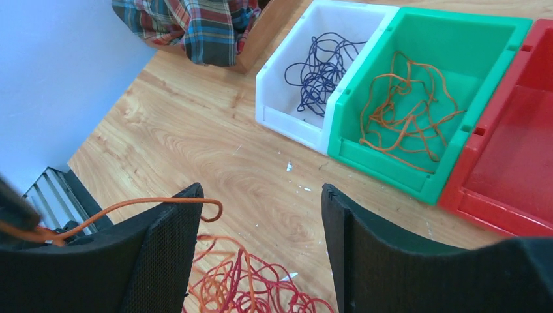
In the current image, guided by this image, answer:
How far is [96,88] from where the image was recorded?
0.63 meters

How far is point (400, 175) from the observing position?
0.27 m

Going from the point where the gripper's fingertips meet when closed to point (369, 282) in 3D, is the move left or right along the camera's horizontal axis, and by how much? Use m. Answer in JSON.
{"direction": "right", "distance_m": 0.032}

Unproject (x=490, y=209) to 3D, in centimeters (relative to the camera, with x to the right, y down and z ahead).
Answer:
(17.8, 4.5, 22.8)

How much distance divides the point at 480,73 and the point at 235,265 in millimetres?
361

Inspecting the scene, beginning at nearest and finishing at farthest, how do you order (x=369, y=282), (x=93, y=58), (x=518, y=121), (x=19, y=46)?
(x=369, y=282) < (x=518, y=121) < (x=19, y=46) < (x=93, y=58)

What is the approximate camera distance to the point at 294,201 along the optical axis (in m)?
0.35

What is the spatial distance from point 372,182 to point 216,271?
0.719 feet

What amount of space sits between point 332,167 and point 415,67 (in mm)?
166

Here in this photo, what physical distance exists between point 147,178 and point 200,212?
1.252 feet

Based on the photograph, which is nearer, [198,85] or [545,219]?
[545,219]

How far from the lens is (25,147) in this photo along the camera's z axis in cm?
58.6

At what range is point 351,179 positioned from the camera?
1.089ft

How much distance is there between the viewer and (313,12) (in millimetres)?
376

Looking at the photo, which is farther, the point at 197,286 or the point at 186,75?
the point at 186,75

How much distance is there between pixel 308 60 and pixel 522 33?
0.23m

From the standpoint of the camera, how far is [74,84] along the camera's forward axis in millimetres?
601

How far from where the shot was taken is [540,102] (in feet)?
0.93

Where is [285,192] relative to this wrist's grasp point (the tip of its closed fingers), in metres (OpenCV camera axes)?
(0.021, 0.029, 0.211)

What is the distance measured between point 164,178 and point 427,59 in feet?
1.37

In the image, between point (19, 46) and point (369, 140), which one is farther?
point (19, 46)

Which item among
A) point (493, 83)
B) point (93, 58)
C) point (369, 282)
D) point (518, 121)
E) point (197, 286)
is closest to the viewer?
point (369, 282)

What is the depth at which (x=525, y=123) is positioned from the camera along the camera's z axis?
280 mm

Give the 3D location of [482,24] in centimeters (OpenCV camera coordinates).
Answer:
(20.0, -12.5, 26.6)

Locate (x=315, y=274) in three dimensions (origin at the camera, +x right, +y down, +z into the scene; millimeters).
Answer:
(45, 130, 302)

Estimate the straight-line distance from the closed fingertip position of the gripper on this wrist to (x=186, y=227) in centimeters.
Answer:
4.4

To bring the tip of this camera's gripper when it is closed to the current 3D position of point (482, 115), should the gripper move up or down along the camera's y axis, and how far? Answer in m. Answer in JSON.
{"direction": "up", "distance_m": 0.052}
